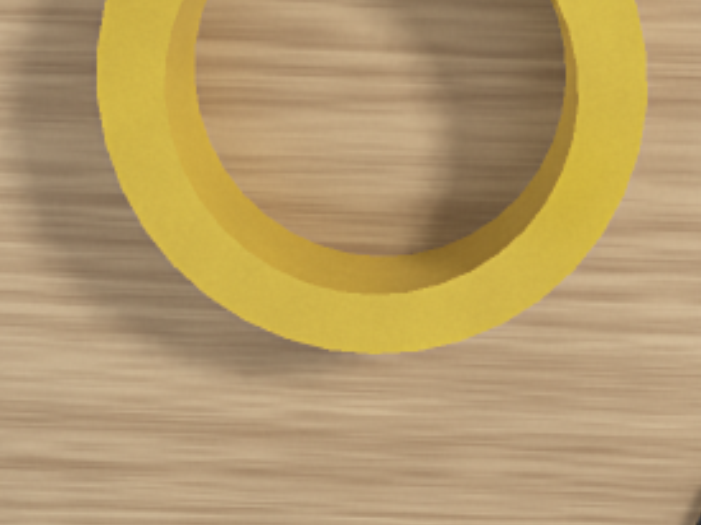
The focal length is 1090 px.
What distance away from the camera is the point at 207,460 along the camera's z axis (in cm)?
25.5

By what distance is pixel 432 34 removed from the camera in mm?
219

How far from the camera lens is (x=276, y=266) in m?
0.214

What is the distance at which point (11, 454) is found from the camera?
0.259m
